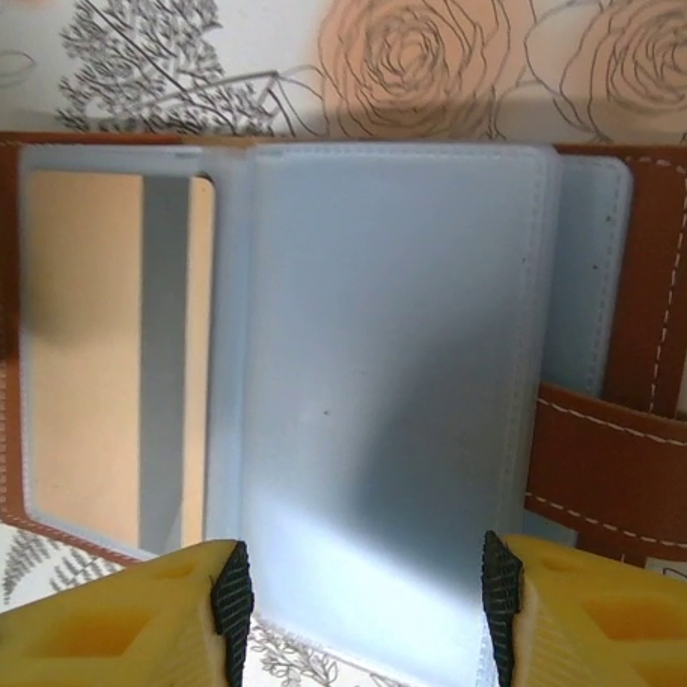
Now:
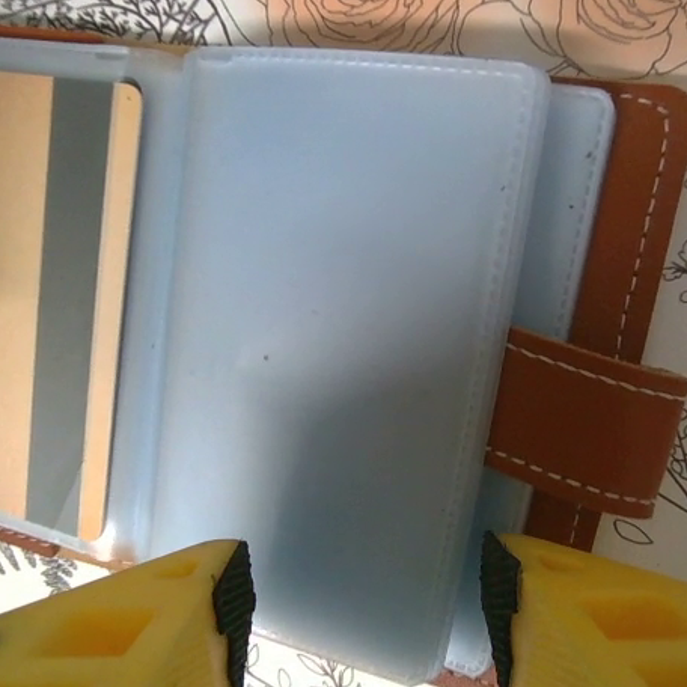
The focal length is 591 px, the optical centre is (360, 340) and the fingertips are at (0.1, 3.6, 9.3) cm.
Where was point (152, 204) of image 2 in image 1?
[229, 281]
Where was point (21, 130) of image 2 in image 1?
[119, 221]
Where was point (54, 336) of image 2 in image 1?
[154, 396]
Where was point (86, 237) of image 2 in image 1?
[175, 311]
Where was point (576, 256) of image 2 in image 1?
[603, 312]
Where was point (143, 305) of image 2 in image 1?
[225, 368]
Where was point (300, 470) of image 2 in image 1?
[363, 516]
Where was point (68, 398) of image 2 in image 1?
[168, 447]
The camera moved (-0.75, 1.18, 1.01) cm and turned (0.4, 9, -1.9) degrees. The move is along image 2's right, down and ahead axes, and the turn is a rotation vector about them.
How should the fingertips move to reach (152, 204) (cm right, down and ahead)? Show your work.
In image 1: (229, 281)
Lens distortion: small
Corrected for the turn = (229, 281) rotated by (-0.4, -9, 1.9) degrees = (129, 276)
Parallax in y = 276 - 204 = 72 px
Pixels from centre = 276 - 340 = -64 px
Depth = (focal length * move down - pixels from centre * move ahead) / parallax = (591 * 1.18 - (-64) * 1.01) / 72 = (697.38 - (-64.64)) / 72 = 762.02 / 72 = 10.6 cm
Right of the camera = (x - centre x) * depth / focal length = (152 - 360) * 10.6 / 591 = -3.7 cm
Down from the camera = (y - centre y) * depth / focal length = (204 - 340) * 10.6 / 591 = -2.4 cm
From the fingertips = (right, down, depth) - fingertips = (-3.7, -2.4, 10.6) - (0.1, 3.6, 9.3) = (-3.8, -6.0, 1.3) cm
Would the fingertips close on that exact spot? no
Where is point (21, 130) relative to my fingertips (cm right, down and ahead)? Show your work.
In image 1: (119, 221)
Lens distortion: small
Corrected for the turn = (119, 221) rotated by (-0.4, -9, 1.9) degrees = (7, 206)
Parallax in y = 206 - 130 = 76 px
Pixels from centre = 206 - 340 = -134 px
Depth = (focal length * move down - pixels from centre * move ahead) / parallax = (591 * 1.18 - (-134) * 1.01) / 76 = (697.38 - (-135.34)) / 76 = 832.72 / 76 = 11.0 cm
Right of the camera = (x - centre x) * depth / focal length = (21 - 360) * 11.0 / 591 = -6.3 cm
Down from the camera = (y - centre y) * depth / focal length = (130 - 340) * 11.0 / 591 = -3.9 cm
From the fingertips = (right, down, depth) - fingertips = (-6.3, -3.9, 11.0) - (0.1, 3.6, 9.3) = (-6.4, -7.5, 1.7) cm
Would the fingertips close on that exact spot? no
